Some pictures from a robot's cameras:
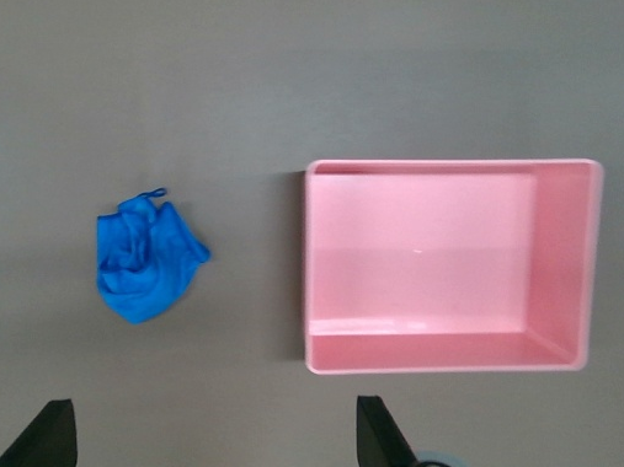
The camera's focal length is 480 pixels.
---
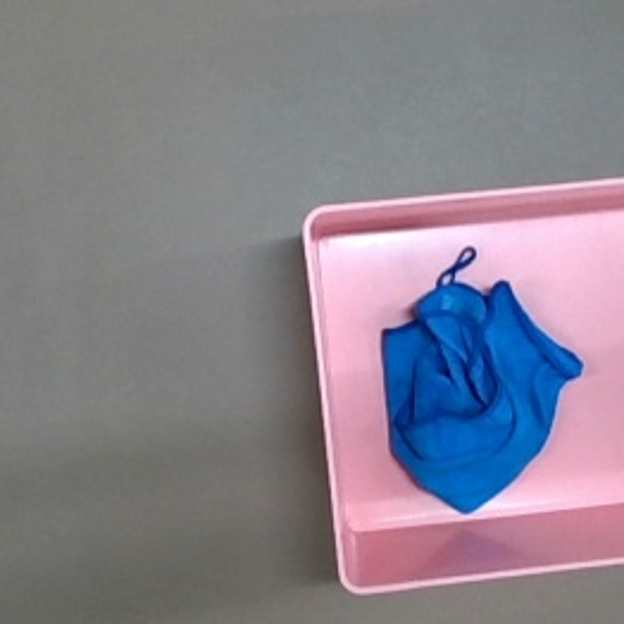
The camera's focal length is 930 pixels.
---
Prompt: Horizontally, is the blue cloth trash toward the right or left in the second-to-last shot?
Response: left

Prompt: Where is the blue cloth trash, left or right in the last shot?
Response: right

